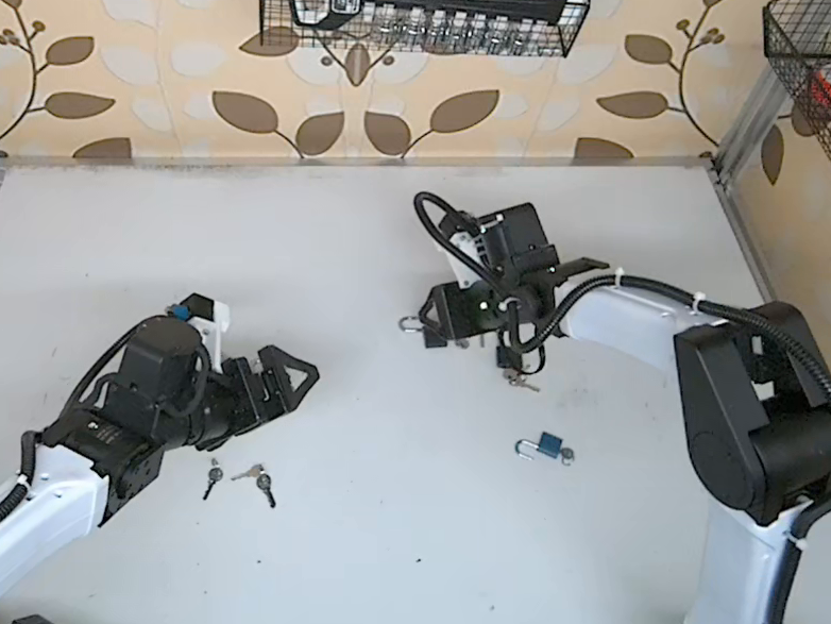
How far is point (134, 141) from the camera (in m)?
1.25
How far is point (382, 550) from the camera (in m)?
0.87
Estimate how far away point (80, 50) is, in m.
1.11
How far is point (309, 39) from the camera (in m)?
1.13
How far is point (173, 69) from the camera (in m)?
1.14
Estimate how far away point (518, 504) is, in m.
0.90
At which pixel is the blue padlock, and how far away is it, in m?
(544, 447), 0.929 m
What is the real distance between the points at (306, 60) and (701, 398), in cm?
74.4
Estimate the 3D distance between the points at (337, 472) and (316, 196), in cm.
46.3
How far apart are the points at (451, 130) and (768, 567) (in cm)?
77.5
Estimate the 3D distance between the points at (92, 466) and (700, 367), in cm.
44.2
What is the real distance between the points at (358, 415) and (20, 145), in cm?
70.1
